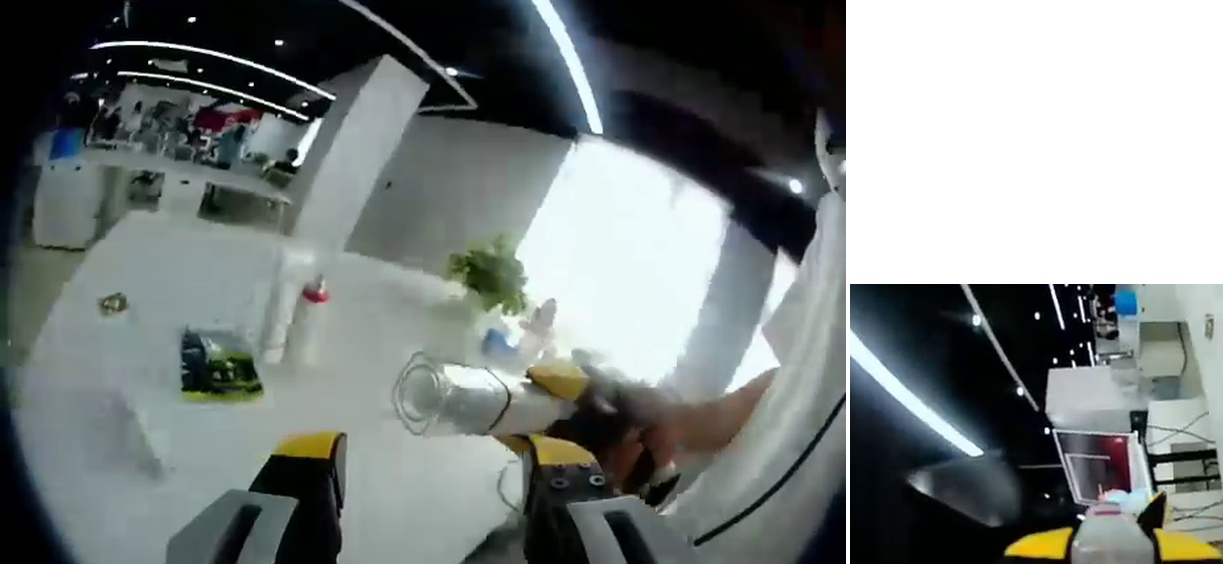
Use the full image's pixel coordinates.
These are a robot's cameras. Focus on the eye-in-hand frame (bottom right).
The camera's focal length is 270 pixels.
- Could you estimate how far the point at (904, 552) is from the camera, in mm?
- about 2041 millimetres
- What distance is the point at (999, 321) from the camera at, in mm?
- about 3672 millimetres
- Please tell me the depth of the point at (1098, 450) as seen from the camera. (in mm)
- about 769 millimetres
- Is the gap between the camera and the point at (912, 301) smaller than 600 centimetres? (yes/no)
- yes
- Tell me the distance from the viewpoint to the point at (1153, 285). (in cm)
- about 240.0 centimetres
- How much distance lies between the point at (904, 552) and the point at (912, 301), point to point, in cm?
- about 229.1 centimetres
